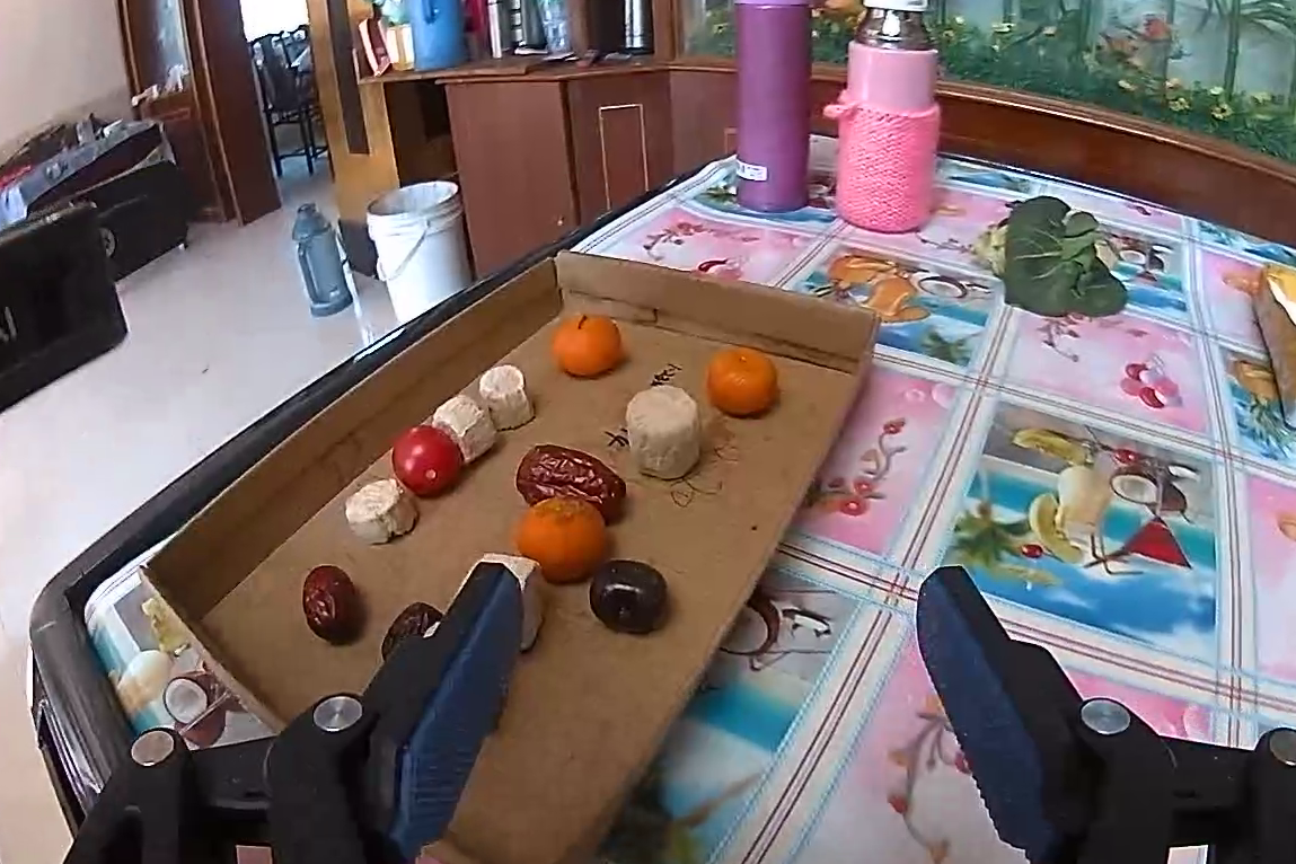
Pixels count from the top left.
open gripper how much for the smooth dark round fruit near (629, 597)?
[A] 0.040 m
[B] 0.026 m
B
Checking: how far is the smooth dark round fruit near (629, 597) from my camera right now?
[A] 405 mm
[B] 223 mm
B
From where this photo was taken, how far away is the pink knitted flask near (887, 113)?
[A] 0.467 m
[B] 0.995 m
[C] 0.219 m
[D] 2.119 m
A
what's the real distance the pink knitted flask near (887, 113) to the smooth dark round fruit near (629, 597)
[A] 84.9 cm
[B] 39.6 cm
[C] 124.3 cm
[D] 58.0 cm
B
